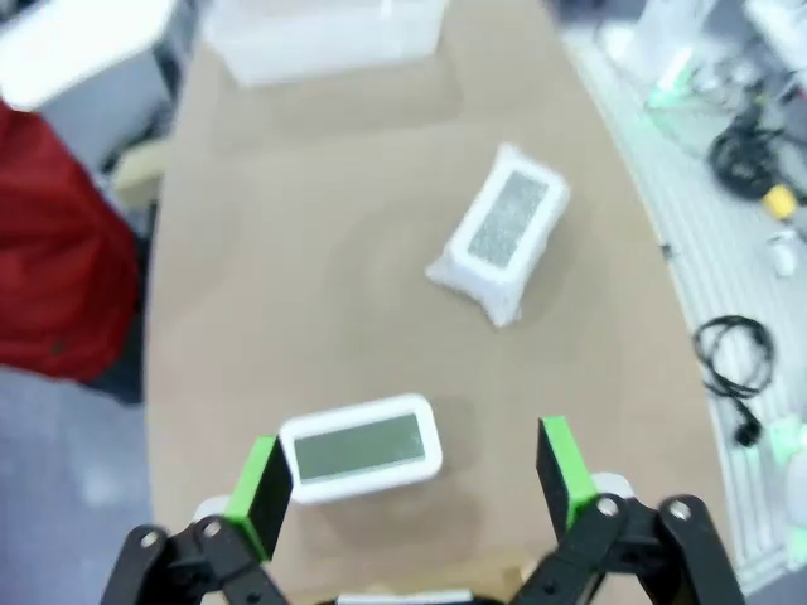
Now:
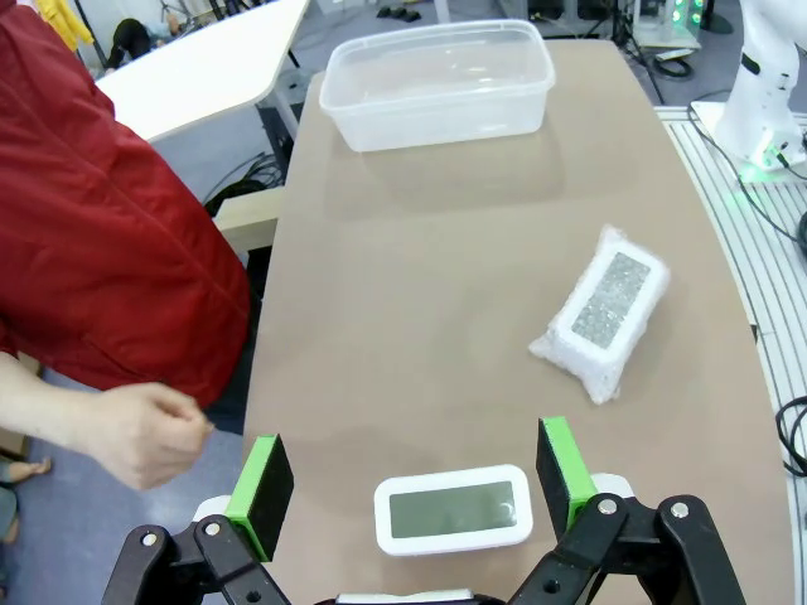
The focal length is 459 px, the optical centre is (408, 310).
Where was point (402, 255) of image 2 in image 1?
[292, 186]
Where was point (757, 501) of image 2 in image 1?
[677, 421]
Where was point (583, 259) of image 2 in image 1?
[479, 180]
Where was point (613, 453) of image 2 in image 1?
[521, 376]
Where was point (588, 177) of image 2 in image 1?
[484, 98]
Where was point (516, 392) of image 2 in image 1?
[415, 319]
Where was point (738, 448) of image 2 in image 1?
[652, 367]
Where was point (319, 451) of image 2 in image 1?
[220, 398]
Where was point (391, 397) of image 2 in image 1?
[287, 334]
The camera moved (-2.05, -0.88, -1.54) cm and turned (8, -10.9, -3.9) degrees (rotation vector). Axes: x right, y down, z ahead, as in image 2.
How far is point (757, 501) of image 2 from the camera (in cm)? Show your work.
Same point in image 1: (677, 421)
Lens distortion: too large to triangulate
Estimated depth ≈ 34.3 cm
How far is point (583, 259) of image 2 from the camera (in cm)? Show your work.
Same point in image 1: (479, 180)
Lens distortion: too large to triangulate
Estimated depth ≈ 51.5 cm
